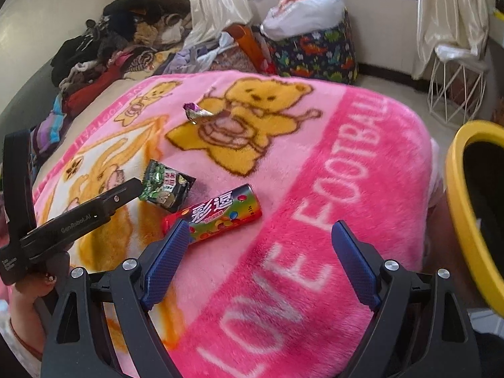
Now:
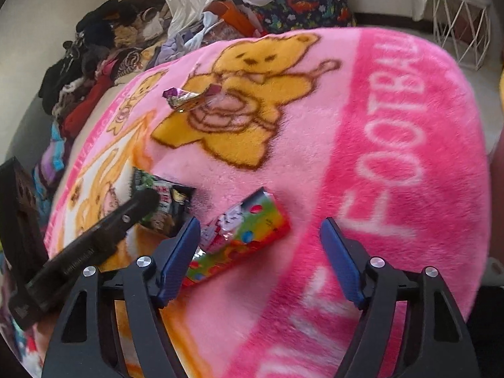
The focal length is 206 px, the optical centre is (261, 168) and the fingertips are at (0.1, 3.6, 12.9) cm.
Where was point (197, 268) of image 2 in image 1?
[193, 233]
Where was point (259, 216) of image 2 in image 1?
[243, 203]
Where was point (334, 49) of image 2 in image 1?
[321, 101]
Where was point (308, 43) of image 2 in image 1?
[303, 92]
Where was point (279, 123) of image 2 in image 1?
[267, 149]
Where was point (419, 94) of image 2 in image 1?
[373, 144]
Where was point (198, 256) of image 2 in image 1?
[195, 224]
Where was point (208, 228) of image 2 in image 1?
[205, 205]
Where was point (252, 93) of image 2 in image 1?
[251, 122]
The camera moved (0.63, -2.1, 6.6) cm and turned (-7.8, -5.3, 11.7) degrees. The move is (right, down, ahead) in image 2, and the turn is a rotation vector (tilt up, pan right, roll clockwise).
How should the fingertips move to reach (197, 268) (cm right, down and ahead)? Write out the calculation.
In image 1: (193, 233)
Lens distortion: too large to triangulate
Depth ≈ 11.1 cm
Right of the camera ≈ -3.9 cm
Down from the camera ≈ 6.1 cm
From the fingertips = (right, down, depth) - fingertips = (-3.9, 6.1, 11.1) - (0.1, 3.6, 12.9) = (-4.0, 2.5, -1.8) cm
Is that point where the fingertips would close? no
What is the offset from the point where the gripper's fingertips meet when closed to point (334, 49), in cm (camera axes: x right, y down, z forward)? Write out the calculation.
In image 1: (321, 101)
Lens distortion: too large to triangulate
Depth ≈ 18.6 cm
Right of the camera ≈ 8.0 cm
Down from the camera ≈ -12.9 cm
From the fingertips = (right, down, depth) - fingertips = (8.0, -12.9, 18.6) - (0.1, 3.6, 12.9) = (7.9, -16.5, 5.7) cm
Is that point where the fingertips would close? no
